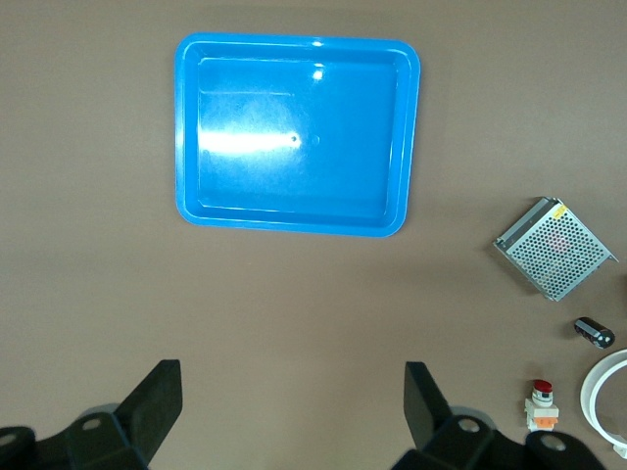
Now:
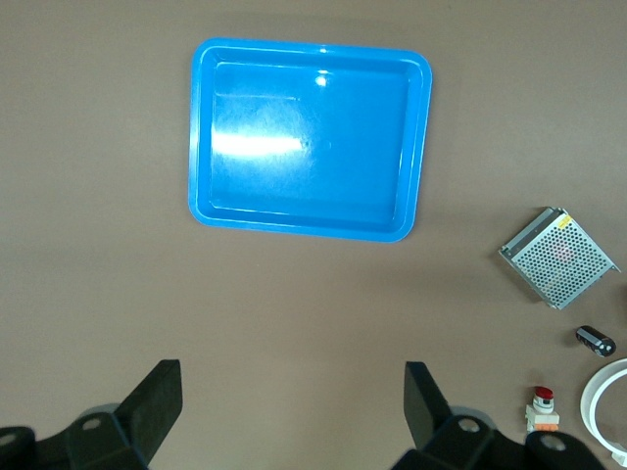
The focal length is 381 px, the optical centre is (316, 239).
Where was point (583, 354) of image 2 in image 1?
[582, 346]
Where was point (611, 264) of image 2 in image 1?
[609, 254]
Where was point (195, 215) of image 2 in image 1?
[184, 215]
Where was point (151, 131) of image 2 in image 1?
[136, 130]
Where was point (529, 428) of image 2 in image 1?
[529, 422]
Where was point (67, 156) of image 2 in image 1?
[52, 158]
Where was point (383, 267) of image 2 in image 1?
[376, 263]
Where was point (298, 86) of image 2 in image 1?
[284, 80]
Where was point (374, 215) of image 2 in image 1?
[366, 210]
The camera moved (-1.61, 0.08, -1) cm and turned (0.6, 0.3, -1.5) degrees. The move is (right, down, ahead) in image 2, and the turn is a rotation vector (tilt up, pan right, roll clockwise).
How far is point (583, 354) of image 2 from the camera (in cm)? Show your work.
Match in image 1: (582, 346)
Lens distortion: small
Without the rotation = (582, 346) rotated by (-0.6, -0.3, 1.5) degrees = (577, 357)
Disparity in x = 577 − 583 = -6 px, too small to triangulate
Depth by eye ≈ 59.7 cm
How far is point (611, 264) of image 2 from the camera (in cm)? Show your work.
Match in image 1: (609, 254)
Lens distortion: small
Without the rotation = (609, 254) rotated by (-0.6, -0.3, 1.5) degrees = (605, 266)
Disparity in x = 605 − 611 = -6 px, too small to triangulate
Depth by eye ≈ 53.0 cm
